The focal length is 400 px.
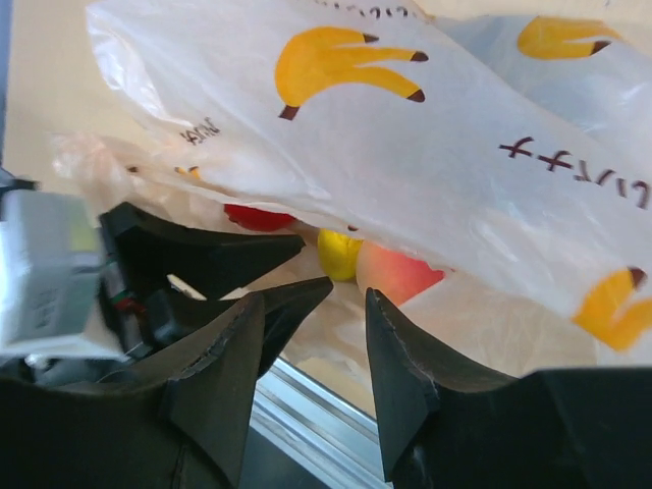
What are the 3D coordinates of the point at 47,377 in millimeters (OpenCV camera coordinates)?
(-139, 64, 197)

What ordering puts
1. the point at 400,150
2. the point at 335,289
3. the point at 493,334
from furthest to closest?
the point at 335,289
the point at 493,334
the point at 400,150

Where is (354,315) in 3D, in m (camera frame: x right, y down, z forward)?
(0.019, 0.050, 0.297)

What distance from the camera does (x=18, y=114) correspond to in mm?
549

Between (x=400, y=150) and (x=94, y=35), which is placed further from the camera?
(x=94, y=35)

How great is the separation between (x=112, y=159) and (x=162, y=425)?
222mm

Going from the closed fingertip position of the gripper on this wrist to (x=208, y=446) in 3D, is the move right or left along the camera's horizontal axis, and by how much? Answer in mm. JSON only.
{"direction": "left", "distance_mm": 20}

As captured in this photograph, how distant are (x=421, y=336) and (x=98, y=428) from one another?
0.231 feet

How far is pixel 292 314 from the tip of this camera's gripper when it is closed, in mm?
100

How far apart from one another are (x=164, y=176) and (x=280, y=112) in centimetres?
11.1

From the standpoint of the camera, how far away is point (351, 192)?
0.504ft

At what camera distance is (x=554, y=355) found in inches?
9.56

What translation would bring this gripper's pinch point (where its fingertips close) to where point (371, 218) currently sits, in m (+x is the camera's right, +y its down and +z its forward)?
(0.021, -0.030, 0.002)

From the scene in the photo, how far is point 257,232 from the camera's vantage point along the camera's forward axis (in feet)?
0.945

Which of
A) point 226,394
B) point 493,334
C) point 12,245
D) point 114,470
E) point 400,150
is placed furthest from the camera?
point 493,334

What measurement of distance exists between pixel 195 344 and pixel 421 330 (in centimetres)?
5.5

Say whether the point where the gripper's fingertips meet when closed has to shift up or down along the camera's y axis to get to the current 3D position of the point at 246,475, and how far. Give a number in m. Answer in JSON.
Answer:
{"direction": "down", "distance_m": 0.222}

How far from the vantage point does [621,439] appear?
3.0 cm

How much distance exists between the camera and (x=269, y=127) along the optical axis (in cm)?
16.6

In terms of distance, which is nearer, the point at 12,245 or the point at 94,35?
the point at 12,245

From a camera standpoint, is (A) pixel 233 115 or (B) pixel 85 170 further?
(B) pixel 85 170

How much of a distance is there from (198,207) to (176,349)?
19.3 cm

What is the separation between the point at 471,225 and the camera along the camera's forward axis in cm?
14.6

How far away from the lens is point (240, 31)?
17.6 cm

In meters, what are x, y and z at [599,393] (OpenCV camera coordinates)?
(0.022, 0.012, 0.032)

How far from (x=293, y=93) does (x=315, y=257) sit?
0.513ft

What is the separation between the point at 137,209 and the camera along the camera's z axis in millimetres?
215
